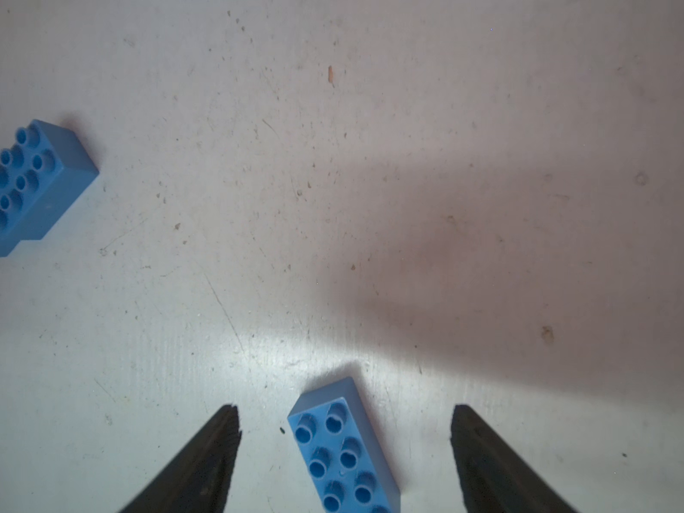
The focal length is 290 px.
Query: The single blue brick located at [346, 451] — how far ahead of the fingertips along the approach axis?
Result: 0.7 inches
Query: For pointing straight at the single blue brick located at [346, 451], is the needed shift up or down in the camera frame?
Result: Down
